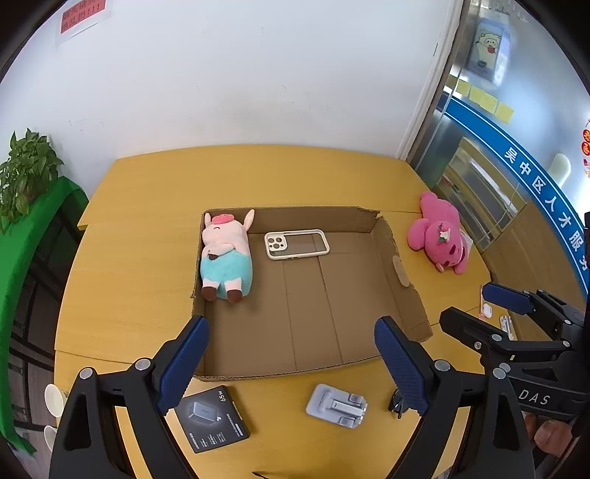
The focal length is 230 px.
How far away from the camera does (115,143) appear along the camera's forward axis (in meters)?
0.644

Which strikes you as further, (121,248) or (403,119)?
(403,119)

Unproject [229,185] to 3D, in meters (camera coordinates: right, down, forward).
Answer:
(-0.191, -0.205, 0.657)

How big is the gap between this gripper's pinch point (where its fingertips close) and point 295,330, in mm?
308

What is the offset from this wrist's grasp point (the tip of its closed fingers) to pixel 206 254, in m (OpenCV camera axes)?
(-0.151, -0.031, 0.251)

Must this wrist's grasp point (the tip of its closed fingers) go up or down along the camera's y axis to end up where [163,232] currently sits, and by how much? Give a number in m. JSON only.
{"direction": "up", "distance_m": 0.086}

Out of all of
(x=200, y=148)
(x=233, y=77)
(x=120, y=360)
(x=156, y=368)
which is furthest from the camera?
(x=200, y=148)

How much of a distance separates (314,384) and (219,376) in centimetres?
17.1

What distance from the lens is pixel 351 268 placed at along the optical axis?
0.528 metres

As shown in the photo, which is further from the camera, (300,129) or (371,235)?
(300,129)

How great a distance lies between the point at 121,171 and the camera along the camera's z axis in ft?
2.147

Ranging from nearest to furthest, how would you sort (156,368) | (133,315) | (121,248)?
(156,368), (133,315), (121,248)

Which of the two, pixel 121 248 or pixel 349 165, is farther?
pixel 349 165

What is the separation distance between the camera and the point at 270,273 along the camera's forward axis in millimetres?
485

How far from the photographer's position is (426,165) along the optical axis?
36.31 inches

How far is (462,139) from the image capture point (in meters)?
0.662

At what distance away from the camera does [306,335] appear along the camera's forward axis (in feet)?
1.354

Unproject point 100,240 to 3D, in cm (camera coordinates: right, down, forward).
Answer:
(-53.3, -3.4, 46.2)

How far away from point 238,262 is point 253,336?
0.143 metres

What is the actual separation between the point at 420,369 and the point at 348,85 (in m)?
0.921

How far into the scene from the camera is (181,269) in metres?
0.461

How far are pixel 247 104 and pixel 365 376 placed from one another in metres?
0.900

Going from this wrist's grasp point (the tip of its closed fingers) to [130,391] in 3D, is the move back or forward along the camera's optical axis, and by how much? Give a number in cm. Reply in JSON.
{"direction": "back", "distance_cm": 7.8}

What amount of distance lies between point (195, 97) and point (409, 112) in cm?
89.2

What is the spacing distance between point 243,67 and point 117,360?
35.44 inches

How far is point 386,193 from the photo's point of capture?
0.764 metres

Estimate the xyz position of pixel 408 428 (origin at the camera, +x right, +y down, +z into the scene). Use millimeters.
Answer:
(237, 358, 307)
